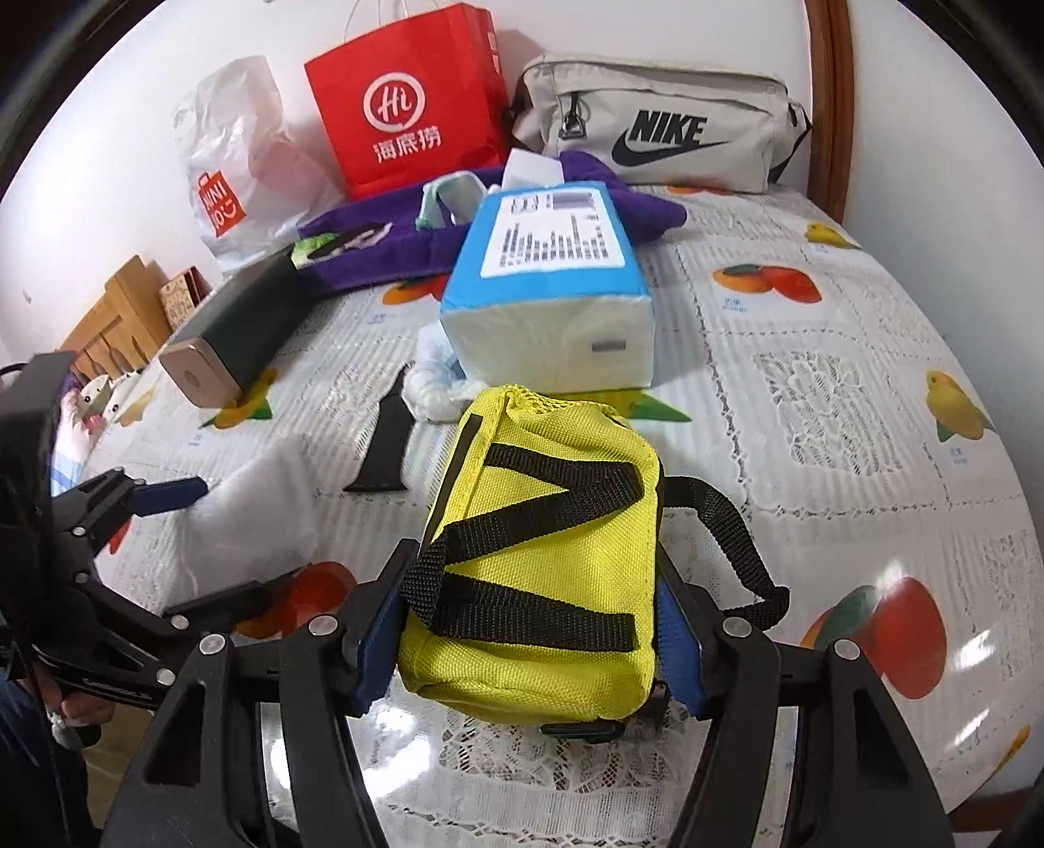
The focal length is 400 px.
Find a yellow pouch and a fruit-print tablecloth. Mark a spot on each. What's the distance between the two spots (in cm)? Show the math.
Yellow pouch: at (542, 561), depth ≈ 10.4 cm
Fruit-print tablecloth: at (816, 366), depth ≈ 17.9 cm
Offset in the image plane ≈ 17.2 cm
Depth offset = 17.9 - 10.4 = 7.5 cm
Straight-line distance = √(offset in the image plane² + depth offset²) = √(17.2² + 7.5²) = 18.8 cm
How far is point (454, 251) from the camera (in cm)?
28.1
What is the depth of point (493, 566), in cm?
10.2
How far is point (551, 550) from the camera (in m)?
0.107
